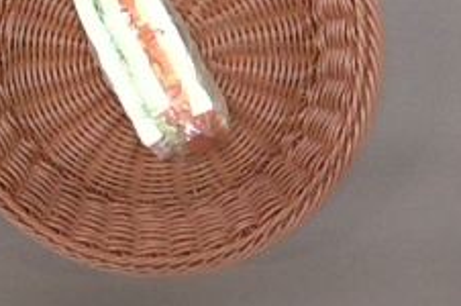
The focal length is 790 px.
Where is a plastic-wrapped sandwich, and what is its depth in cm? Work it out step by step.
Pixel: (156, 72)
Endpoints: (104, 74), (185, 30)
Span in pixels = sqrt((185 - 104)**2 + (74 - 30)**2) = 92 px
Actual span ~ 5.4 cm
Depth = focal length * actual span / span in pixels = 790 * 5.4 / 92 = 46.4 cm
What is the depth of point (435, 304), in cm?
61.8
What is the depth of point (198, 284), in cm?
61.3
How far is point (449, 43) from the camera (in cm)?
55.8
